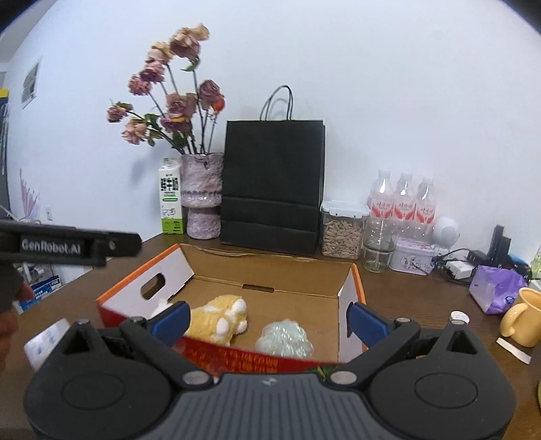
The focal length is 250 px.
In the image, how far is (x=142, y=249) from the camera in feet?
2.084

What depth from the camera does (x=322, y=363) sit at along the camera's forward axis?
0.694ft

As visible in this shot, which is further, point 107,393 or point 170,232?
point 170,232

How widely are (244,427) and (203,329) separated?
0.825ft

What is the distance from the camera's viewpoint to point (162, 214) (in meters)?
0.739

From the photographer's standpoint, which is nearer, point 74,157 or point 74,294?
point 74,294

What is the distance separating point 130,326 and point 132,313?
292mm

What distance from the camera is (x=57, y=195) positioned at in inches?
42.50

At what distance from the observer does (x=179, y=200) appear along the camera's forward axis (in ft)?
2.368

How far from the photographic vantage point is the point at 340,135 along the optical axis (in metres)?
0.621

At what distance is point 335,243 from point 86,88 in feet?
4.312

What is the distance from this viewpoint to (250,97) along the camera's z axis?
651 mm

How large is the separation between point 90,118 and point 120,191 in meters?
0.428

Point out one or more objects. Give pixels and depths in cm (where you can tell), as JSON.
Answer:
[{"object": "open cardboard box", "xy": [271, 270], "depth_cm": 45.1}, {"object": "pink vase", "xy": [202, 195], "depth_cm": 66.2}, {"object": "purple packet", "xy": [497, 292]}, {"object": "milk carton", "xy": [172, 196], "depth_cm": 71.8}, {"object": "yellow mug", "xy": [522, 317]}, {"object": "pale green puffy ball", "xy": [283, 339], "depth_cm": 26.6}]

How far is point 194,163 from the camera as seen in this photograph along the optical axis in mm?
630

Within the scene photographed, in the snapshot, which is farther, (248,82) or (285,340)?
(248,82)

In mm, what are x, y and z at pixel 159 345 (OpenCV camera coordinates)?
(-35, 32, 69)

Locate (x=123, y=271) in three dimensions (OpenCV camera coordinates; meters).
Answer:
(-0.337, 0.063, 0.503)
